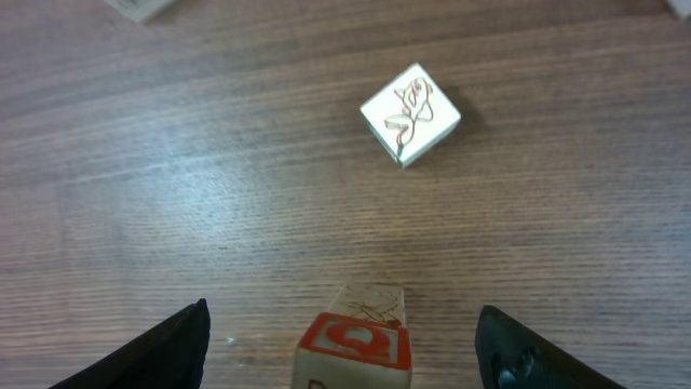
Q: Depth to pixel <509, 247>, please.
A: 0.17 metres
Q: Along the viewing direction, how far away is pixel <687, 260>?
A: 0.15 metres
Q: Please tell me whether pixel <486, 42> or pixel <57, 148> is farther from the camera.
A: pixel <57, 148>
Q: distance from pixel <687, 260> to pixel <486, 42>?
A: 0.13 metres
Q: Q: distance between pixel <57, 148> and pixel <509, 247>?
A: 0.26 metres
